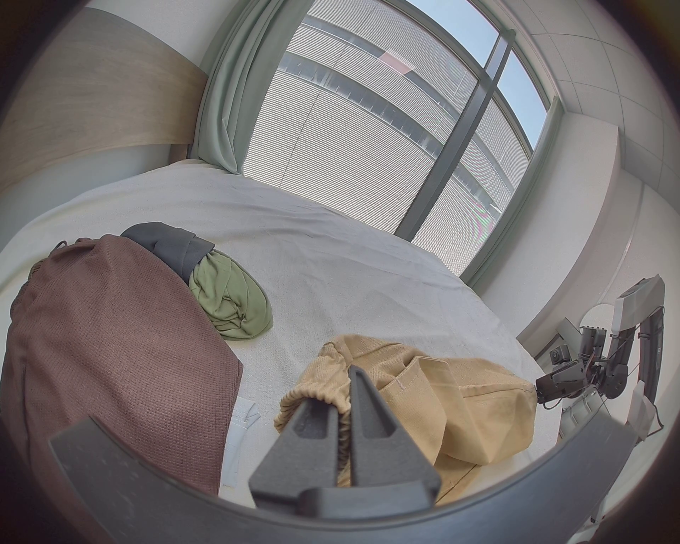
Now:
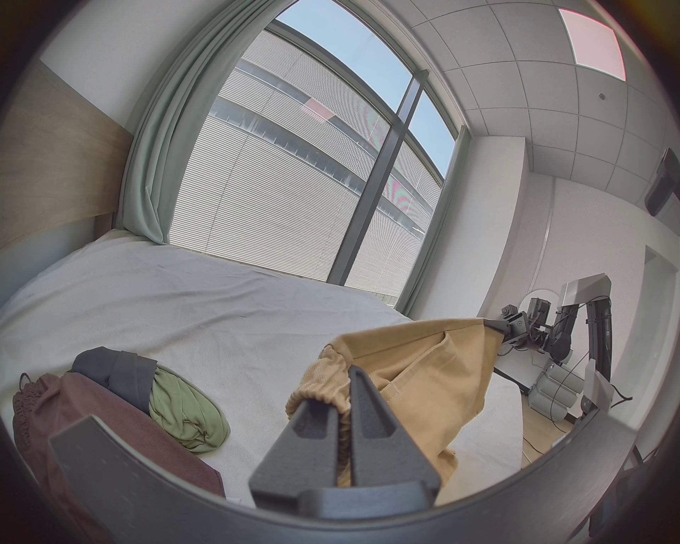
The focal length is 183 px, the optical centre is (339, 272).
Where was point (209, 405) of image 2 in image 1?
[257, 291]
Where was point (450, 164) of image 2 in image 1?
[540, 137]
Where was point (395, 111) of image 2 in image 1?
[483, 66]
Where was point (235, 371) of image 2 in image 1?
[293, 275]
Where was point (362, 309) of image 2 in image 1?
[427, 265]
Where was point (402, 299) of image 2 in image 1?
[468, 272]
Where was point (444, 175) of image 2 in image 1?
[534, 148]
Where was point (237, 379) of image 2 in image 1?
[293, 282]
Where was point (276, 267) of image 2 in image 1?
[345, 211]
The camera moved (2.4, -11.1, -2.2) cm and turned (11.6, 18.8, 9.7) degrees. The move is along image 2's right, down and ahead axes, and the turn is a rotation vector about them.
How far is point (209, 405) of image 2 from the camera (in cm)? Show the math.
Match in image 1: (257, 291)
Lens distortion: too large to triangulate
Estimated depth ≈ 20.7 cm
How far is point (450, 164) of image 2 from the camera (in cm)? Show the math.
Match in image 1: (540, 137)
Lens distortion: too large to triangulate
Estimated depth ≈ 192.7 cm
